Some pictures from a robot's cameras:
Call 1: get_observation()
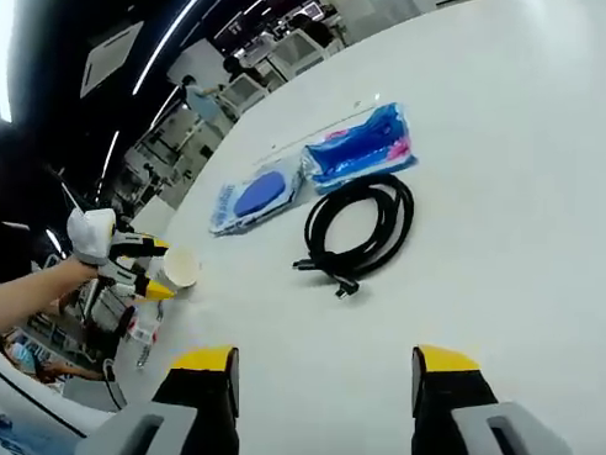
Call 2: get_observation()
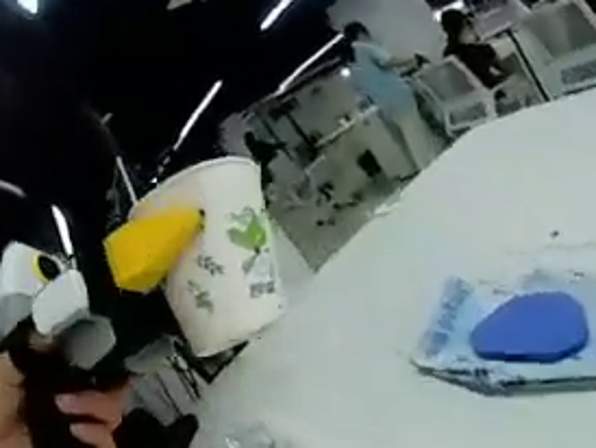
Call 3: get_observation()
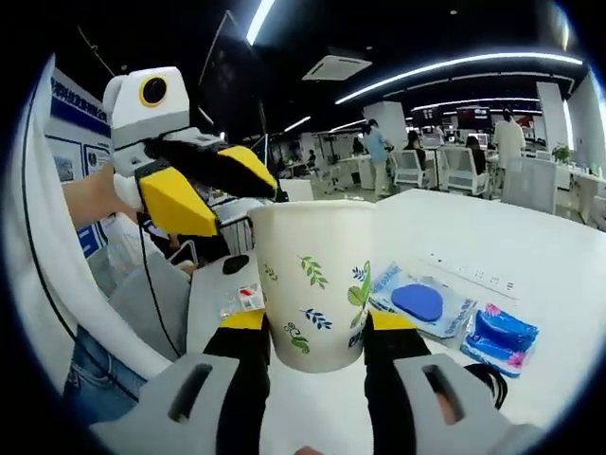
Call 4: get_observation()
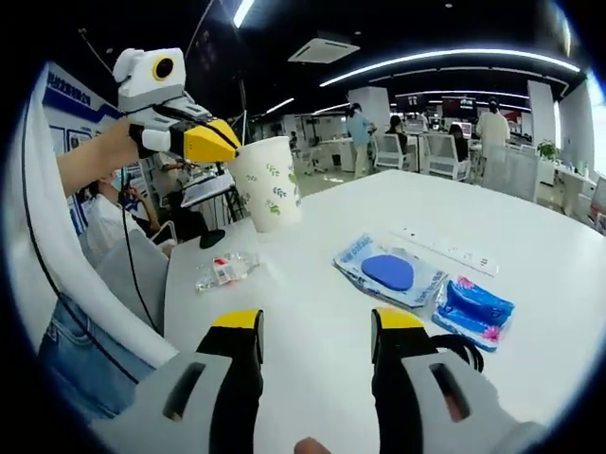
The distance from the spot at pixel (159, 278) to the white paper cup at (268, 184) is 52 cm.
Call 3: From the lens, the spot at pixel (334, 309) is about 8 cm away.
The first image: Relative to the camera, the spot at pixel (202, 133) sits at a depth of 419 cm.
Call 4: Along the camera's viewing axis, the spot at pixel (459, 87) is 339 cm out.
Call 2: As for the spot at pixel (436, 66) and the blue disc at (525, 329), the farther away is the spot at pixel (436, 66).
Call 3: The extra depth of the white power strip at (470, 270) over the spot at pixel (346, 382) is 13 cm.
